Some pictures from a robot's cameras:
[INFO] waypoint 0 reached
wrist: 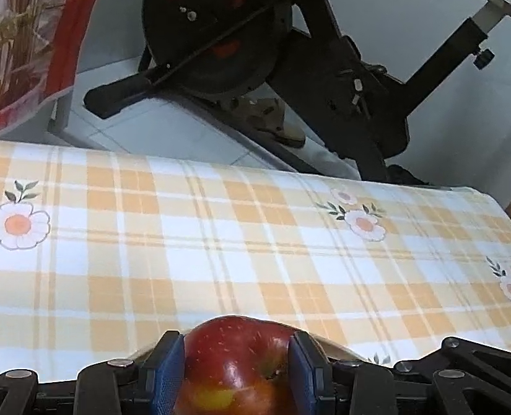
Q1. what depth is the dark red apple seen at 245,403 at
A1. roughly 141 mm

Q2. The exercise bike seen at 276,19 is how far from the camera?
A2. roughly 1115 mm

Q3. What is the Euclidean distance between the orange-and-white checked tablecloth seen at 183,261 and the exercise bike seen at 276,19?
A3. roughly 983 mm

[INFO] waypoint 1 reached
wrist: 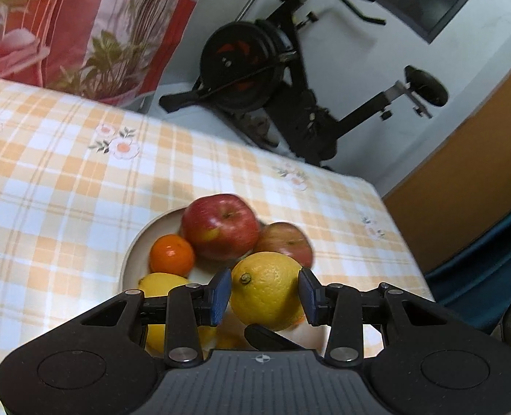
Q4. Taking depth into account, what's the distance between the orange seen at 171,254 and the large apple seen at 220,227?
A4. roughly 46 mm

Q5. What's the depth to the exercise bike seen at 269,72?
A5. roughly 1123 mm

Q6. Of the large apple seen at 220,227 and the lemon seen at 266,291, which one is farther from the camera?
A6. the large apple

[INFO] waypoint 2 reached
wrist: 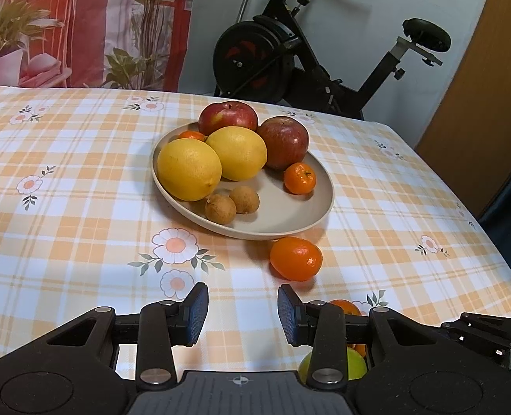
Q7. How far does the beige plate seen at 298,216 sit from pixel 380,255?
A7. roughly 102 mm

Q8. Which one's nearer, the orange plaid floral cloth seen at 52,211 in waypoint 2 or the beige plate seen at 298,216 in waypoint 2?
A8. the orange plaid floral cloth

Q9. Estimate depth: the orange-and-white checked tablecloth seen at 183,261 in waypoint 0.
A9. roughly 282 mm

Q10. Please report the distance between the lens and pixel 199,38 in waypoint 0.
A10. roughly 1235 mm

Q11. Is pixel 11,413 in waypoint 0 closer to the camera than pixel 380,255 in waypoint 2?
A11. yes

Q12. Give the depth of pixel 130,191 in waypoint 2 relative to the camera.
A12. roughly 271 mm

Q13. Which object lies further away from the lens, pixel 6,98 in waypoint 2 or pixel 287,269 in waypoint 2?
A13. pixel 6,98 in waypoint 2

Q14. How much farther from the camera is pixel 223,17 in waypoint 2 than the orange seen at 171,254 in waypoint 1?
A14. 1171 mm

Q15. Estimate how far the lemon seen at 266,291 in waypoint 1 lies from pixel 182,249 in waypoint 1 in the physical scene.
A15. roughly 93 mm

